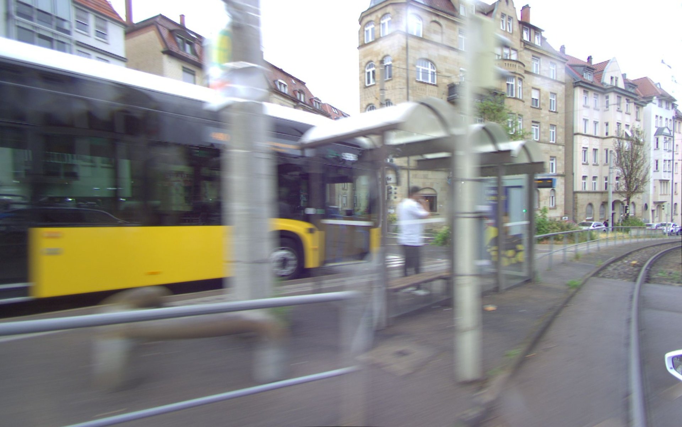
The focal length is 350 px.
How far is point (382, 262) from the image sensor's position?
4117 millimetres

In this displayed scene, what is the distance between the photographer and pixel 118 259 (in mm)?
4858

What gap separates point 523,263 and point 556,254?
437cm

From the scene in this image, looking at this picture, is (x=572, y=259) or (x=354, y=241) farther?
(x=572, y=259)

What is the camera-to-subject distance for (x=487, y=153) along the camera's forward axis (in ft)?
20.0

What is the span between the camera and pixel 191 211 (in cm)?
553

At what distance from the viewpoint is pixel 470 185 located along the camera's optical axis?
2.91 m

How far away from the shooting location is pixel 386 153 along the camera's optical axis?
159 inches

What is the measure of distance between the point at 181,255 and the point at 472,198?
14.4 ft

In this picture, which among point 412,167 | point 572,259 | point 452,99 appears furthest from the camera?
point 412,167

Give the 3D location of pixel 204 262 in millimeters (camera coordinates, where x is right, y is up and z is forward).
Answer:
(-2238, -722, 5618)

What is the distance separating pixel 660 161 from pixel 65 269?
73189mm

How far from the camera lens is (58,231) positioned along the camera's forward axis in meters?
4.41

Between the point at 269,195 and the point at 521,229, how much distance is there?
5.64 m

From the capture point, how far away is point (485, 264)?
2893mm

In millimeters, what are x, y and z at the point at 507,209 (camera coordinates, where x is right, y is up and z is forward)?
(2998, 126, 6411)

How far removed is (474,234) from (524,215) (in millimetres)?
4834

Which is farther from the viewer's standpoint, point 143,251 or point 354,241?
point 354,241

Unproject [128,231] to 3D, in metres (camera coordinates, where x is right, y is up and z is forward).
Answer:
(-3.02, -0.20, 4.90)

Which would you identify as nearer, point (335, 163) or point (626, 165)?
point (335, 163)

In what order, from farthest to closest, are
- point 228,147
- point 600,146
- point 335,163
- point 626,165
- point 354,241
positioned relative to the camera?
point 600,146, point 626,165, point 335,163, point 354,241, point 228,147

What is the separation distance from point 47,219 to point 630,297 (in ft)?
29.3

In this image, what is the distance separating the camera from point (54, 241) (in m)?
4.36
